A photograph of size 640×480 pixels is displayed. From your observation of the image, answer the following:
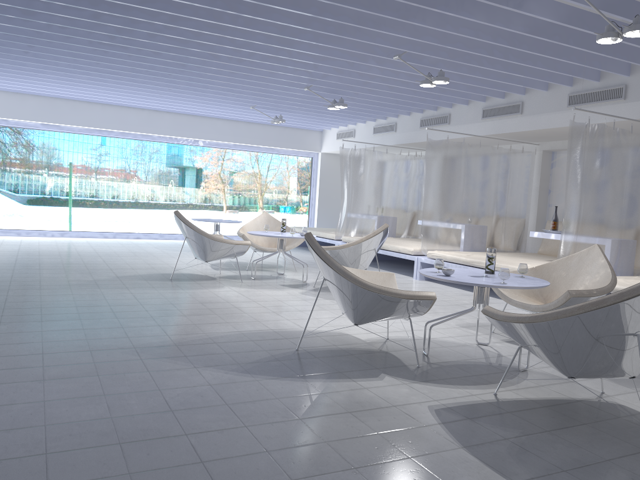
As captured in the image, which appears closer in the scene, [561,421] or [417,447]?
[417,447]

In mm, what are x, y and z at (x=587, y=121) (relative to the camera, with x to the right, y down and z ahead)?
(3005, -1332, 6233)

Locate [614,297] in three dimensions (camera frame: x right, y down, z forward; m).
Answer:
(1.23, 0.24, 2.33)

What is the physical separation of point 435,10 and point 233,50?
255cm

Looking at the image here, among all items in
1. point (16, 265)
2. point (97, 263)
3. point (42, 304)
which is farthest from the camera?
point (97, 263)

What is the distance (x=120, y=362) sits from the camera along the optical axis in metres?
3.07

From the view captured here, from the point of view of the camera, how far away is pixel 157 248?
30.1 feet

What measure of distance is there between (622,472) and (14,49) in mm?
6938

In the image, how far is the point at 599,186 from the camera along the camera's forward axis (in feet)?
17.8

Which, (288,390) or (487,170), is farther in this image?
(487,170)

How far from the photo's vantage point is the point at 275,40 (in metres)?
5.47

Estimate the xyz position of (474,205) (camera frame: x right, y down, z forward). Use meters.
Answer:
(2.11, -0.47, 7.60)

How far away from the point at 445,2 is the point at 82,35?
12.0 ft

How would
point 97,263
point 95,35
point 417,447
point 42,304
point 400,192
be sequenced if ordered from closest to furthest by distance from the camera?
1. point 417,447
2. point 42,304
3. point 95,35
4. point 97,263
5. point 400,192

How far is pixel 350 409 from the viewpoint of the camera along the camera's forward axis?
2.58 metres

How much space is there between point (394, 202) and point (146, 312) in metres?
6.06

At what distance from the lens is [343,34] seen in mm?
5021

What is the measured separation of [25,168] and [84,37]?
256 inches

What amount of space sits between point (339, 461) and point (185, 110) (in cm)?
921

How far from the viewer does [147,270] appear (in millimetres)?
6623

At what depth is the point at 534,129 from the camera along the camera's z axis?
6.90m

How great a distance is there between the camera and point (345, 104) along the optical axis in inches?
294

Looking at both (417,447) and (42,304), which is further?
(42,304)
